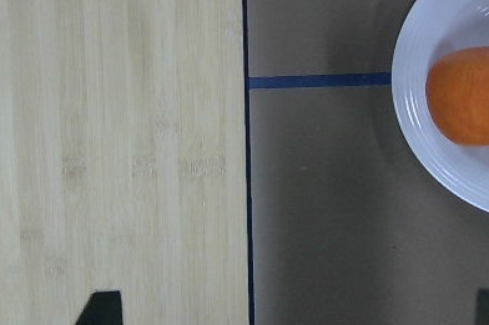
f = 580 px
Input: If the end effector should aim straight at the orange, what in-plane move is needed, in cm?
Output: right: 16.0 cm and up: 3.4 cm
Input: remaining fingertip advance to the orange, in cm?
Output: approximately 29.1 cm
